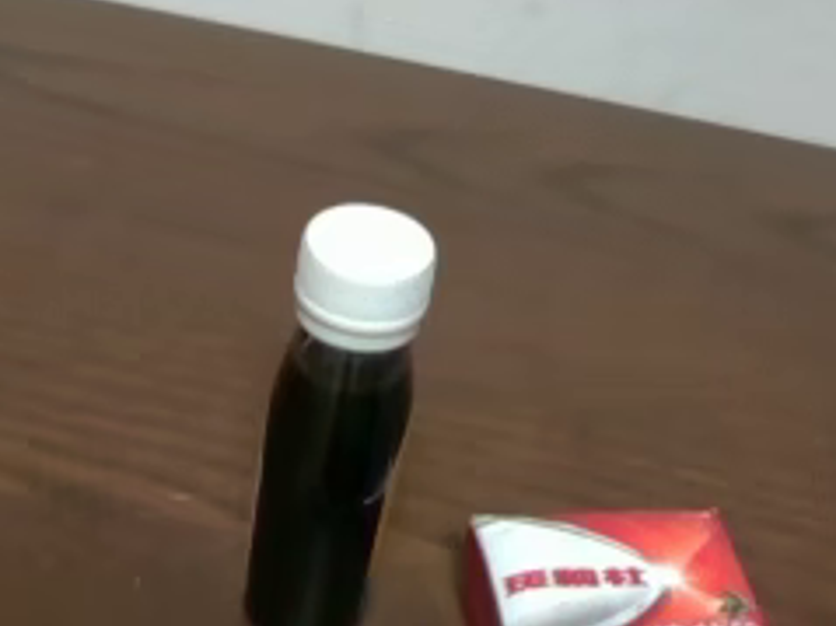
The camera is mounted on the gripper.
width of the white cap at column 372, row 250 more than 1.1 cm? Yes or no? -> yes
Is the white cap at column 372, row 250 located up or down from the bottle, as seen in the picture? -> up
